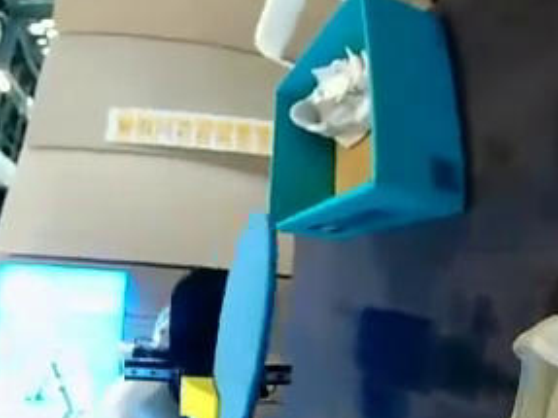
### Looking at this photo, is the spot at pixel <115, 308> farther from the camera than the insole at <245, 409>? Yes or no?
yes

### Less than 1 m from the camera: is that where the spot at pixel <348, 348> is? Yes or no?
yes

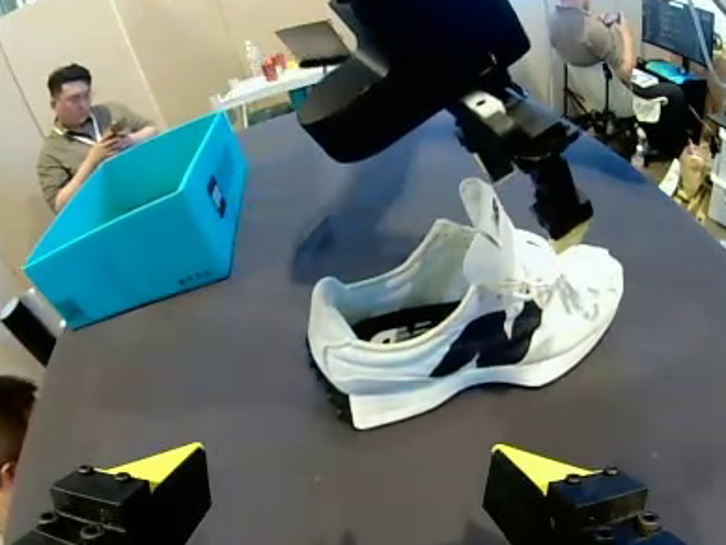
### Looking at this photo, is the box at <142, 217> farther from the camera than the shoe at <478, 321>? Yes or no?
yes

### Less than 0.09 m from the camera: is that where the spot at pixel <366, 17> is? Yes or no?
no

